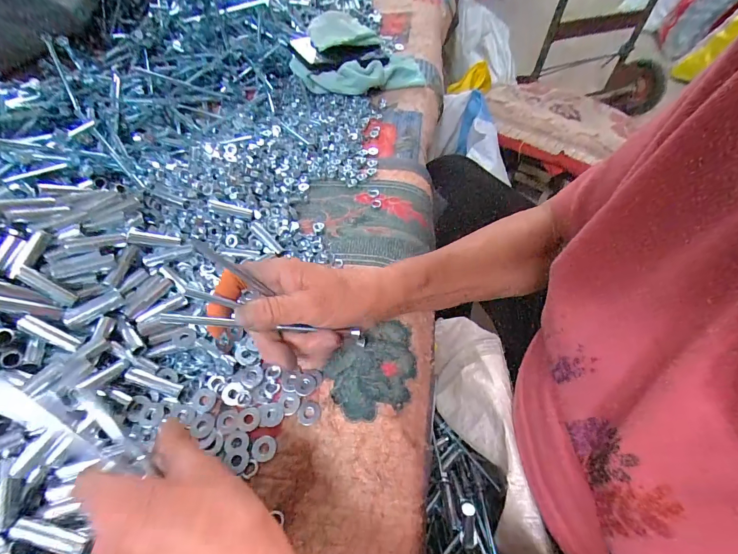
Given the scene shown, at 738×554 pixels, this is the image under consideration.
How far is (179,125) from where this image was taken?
50.5 centimetres

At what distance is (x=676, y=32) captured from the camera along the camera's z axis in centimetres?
163.0

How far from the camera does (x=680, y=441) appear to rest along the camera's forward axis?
19.2 centimetres

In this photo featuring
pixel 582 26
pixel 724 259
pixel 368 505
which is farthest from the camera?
pixel 582 26

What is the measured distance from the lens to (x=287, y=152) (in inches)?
18.72

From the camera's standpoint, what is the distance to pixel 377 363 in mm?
321

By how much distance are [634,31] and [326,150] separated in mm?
1511

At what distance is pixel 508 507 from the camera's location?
0.36m

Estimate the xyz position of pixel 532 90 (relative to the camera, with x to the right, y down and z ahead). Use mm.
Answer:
(447, -512, 990)

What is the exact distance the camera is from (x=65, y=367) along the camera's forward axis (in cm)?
26.9

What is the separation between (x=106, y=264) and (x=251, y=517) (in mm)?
238

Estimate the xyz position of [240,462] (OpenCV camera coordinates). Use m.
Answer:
(-0.096, 0.139, 0.275)

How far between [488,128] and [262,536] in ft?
2.58

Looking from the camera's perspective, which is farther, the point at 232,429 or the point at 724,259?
the point at 232,429

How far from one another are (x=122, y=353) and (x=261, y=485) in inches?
6.01

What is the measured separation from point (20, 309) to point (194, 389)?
0.14m

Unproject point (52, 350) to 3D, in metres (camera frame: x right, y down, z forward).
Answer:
(-0.236, 0.055, 0.275)

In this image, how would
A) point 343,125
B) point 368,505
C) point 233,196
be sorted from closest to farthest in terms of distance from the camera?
point 368,505 < point 233,196 < point 343,125

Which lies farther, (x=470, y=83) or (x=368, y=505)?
(x=470, y=83)

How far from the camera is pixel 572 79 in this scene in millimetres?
1350

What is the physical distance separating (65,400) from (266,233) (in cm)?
21.1

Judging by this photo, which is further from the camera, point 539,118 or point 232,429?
point 539,118

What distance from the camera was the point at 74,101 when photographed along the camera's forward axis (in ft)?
1.44
